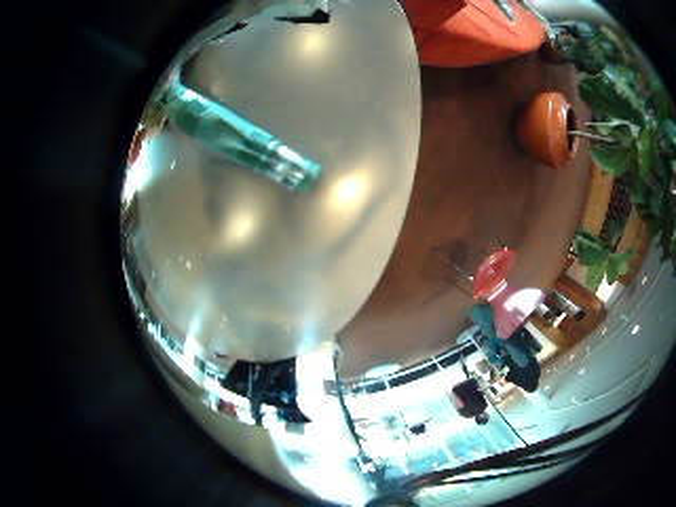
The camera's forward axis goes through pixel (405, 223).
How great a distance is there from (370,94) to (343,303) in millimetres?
275

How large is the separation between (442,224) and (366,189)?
1.080 m

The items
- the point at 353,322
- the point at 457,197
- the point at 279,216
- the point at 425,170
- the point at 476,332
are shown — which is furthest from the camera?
the point at 476,332

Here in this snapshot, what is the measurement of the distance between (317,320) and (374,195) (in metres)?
0.220

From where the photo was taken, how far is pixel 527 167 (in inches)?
52.29

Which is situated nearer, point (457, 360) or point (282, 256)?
point (282, 256)

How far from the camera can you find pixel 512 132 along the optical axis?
3.595 ft

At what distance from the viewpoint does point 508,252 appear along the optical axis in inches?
39.95

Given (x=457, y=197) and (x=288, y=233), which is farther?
(x=457, y=197)

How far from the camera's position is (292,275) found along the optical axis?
0.171m

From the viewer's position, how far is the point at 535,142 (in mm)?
911

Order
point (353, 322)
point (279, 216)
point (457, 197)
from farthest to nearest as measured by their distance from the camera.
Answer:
point (353, 322) > point (457, 197) > point (279, 216)

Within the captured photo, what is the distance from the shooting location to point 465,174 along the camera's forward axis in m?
1.093

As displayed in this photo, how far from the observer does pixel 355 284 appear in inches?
8.36

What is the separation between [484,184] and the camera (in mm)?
1201

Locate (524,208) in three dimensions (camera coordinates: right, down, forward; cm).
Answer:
(137.7, -17.6, 156.2)

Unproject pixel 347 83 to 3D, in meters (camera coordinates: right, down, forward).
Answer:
(-0.058, -0.139, 0.118)

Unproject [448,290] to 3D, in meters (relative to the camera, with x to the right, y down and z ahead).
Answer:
(0.463, 0.726, 1.600)

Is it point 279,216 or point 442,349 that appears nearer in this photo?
point 279,216

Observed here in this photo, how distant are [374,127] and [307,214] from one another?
117mm

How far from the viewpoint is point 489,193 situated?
125.3 centimetres

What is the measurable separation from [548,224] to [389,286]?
2.629 metres

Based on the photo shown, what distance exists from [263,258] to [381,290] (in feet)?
3.986
